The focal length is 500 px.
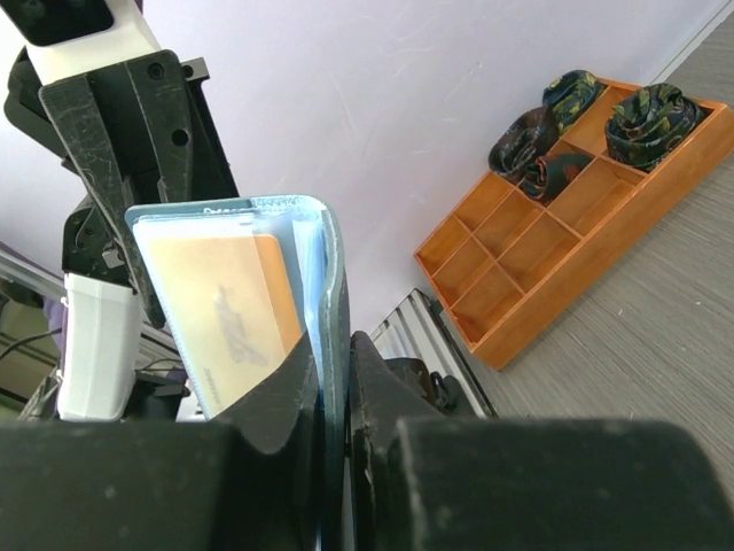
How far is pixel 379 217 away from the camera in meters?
0.75

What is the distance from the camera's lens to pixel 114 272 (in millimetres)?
363

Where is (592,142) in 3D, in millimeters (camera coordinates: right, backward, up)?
(269, -607, 159)

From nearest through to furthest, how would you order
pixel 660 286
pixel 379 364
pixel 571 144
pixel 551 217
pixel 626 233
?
pixel 379 364 < pixel 660 286 < pixel 626 233 < pixel 551 217 < pixel 571 144

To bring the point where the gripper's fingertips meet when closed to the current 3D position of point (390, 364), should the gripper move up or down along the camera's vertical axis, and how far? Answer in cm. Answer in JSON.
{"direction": "down", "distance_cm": 7.2}

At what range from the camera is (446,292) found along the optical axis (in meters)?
0.69

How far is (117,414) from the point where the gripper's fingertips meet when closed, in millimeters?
383

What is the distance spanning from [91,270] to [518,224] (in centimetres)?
51.7

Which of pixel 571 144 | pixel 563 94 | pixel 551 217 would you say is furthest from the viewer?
pixel 563 94

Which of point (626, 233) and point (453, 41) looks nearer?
point (626, 233)

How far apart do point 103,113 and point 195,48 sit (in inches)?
17.37

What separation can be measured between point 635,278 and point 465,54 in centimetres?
36.1

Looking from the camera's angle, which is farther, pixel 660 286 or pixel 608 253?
pixel 608 253

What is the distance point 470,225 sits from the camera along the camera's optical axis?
74.2cm

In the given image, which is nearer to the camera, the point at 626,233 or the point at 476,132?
the point at 626,233

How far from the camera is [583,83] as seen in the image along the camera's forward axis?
0.65m

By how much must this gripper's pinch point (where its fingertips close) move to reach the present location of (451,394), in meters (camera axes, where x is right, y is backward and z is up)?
(0.112, -0.458, -0.124)

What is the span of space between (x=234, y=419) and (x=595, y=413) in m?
0.46

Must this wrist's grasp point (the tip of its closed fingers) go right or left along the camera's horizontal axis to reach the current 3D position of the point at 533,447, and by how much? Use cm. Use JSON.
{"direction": "right", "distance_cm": 2.1}

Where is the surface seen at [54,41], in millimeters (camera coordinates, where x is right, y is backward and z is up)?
(-142, -218, 106)

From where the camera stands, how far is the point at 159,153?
217 mm

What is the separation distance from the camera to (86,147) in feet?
0.69

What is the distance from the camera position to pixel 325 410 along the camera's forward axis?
0.10 meters

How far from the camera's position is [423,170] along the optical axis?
0.73 metres

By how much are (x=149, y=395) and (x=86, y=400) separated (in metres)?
0.09

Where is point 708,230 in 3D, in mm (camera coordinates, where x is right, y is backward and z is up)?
(319, -478, 42)

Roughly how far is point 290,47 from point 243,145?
0.453 feet
